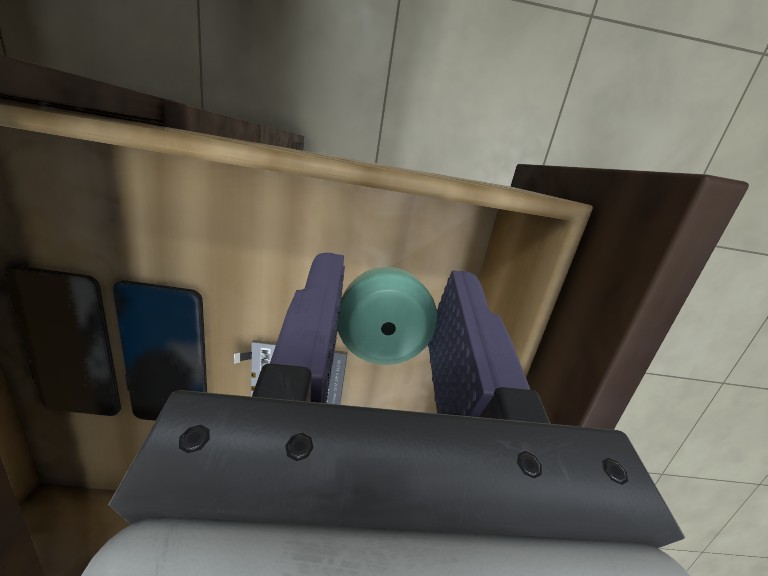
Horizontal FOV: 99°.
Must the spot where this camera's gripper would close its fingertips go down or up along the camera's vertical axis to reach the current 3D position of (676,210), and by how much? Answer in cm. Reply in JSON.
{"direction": "up", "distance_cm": 3.3}

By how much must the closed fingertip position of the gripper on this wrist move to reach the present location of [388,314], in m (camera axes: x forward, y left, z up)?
(-0.008, 0.001, -0.005)

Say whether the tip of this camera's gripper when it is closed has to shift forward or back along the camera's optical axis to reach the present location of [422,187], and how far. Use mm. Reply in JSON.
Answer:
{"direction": "forward", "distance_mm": 24}

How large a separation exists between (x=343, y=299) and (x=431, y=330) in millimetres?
37

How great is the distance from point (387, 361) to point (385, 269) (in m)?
0.04

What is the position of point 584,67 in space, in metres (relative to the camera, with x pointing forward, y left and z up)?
(0.698, -0.430, 0.472)

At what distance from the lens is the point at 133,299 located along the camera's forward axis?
277 millimetres

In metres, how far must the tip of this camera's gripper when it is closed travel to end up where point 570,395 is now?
0.11

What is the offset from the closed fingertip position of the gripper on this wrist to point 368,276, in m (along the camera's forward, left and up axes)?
(-0.007, 0.008, 0.009)

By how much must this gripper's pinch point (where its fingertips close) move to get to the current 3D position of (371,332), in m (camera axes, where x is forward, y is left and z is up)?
(-0.006, 0.007, -0.012)

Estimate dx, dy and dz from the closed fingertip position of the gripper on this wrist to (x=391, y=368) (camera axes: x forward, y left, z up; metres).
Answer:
(0.184, -0.005, -0.073)

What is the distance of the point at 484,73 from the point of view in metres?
0.70

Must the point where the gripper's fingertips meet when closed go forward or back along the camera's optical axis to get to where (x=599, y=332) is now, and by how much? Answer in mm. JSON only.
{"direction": "forward", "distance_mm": 19}

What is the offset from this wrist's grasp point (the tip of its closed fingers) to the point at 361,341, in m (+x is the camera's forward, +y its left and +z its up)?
(-0.005, 0.011, -0.016)

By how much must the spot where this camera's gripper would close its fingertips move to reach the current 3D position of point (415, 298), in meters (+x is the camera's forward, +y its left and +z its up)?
(-0.009, -0.009, 0.001)

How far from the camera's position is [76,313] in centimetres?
28.1

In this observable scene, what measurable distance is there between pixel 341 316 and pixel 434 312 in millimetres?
36

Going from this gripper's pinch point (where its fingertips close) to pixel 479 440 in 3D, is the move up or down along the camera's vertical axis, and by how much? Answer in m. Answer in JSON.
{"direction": "down", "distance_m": 0.025}

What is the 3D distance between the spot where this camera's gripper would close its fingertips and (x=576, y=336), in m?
0.10

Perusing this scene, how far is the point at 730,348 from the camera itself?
38.43 inches
